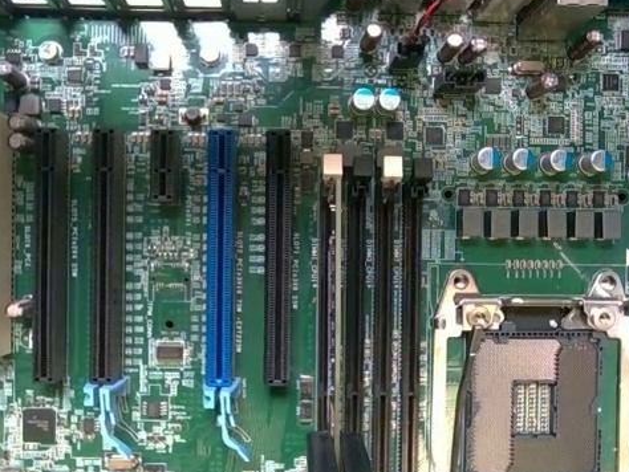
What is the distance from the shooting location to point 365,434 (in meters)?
0.19

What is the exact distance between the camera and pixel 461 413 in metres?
0.19

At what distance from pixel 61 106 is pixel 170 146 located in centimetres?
4.5

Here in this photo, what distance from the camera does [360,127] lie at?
19.6 centimetres

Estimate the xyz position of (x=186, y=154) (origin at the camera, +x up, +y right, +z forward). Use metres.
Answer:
(0.030, -0.047, 0.192)

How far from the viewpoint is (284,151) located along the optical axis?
0.609 ft

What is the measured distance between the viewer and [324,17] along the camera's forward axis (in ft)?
0.65

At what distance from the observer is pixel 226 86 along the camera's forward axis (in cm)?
19.4

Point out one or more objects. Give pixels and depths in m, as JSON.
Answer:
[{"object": "open processor socket", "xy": [530, 407], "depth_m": 0.195}, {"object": "ram", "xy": [332, 313], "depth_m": 0.192}]

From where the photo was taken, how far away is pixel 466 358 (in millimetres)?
194

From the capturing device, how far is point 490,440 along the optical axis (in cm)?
19.3

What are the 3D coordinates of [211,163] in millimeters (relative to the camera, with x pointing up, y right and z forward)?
(25, -36, 184)

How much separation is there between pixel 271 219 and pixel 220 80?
2.18 inches

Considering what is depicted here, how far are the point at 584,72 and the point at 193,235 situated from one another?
16.0 cm

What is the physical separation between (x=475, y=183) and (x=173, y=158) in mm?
111
